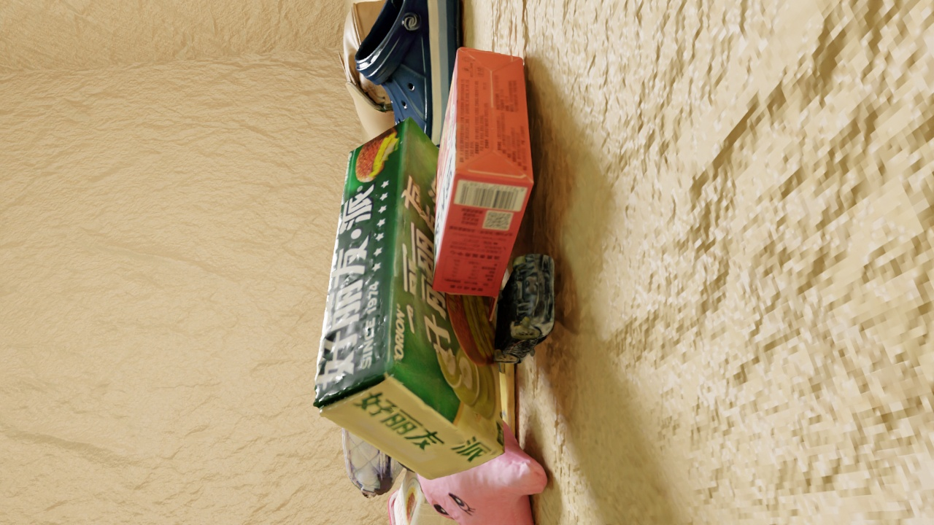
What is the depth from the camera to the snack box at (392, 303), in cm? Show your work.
Opposite edges: (396, 125), (435, 479)
Actual size across the line of sight ≈ 24.9 cm
Size in the image = √((435 - 396)² + (479 - 125)²) = 356 px
Focal length ≈ 670 px
Distance = focal length × actual size / size in the image = 670 × 24.9 / 356 = 46.9 cm
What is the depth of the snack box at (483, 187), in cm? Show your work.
Opposite edges: (495, 53), (475, 296)
Actual size across the line of sight ≈ 15.3 cm
Size in the image = √((495 - 475)² + (296 - 53)²) = 244 px
Distance = focal length × actual size / size in the image = 670 × 15.3 / 244 = 42.0 cm
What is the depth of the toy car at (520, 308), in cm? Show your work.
Opposite edges: (527, 254), (519, 362)
Actual size across the line of sight ≈ 6.7 cm
Size in the image = √((527 - 519)² + (362 - 254)²) = 108 px
Distance = focal length × actual size / size in the image = 670 × 6.7 / 108 = 41.6 cm
